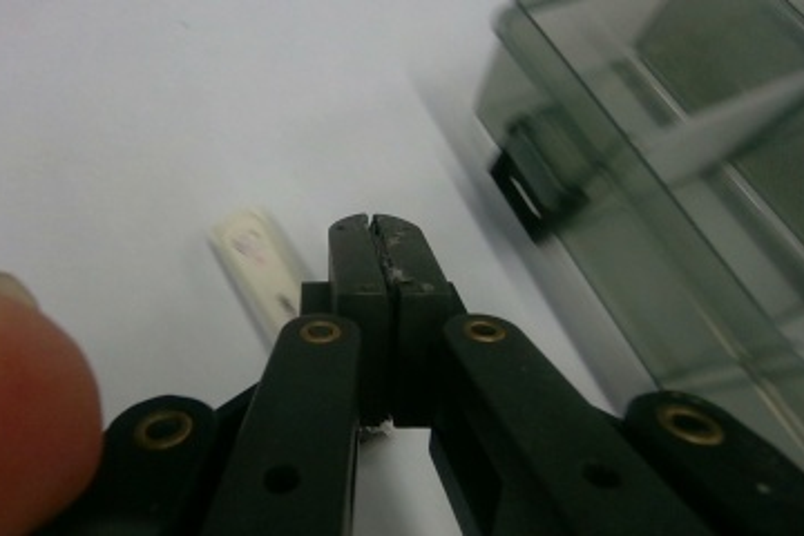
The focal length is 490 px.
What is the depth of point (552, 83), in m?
0.111
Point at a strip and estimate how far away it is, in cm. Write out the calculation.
Pixel: (255, 255)
Edge pixels: (234, 291), (297, 257)
Apparent span = sqrt((297 - 234)^2 + (291 - 257)^2) = 72 px
Physical span: about 1.9 cm
Distance = focal length * physical span / apparent span = 490 * 1.9 / 72 = 12.9 cm
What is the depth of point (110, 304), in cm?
12.9
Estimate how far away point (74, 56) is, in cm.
16.1
